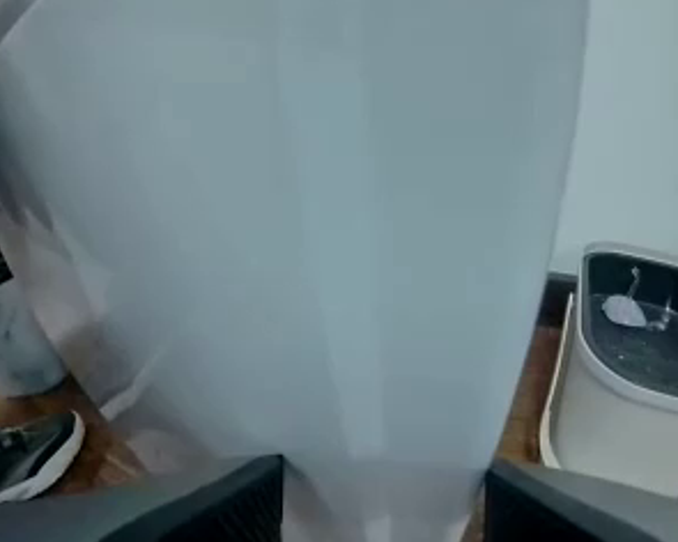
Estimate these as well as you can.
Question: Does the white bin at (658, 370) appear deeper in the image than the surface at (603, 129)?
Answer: No.

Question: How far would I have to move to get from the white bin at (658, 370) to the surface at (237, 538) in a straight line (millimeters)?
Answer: 345

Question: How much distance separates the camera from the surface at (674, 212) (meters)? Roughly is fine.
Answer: 0.32

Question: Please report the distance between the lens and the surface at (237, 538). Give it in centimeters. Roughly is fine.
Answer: 6

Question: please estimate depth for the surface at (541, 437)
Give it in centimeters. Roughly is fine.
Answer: 26

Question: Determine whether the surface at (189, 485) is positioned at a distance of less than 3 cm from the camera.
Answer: No.

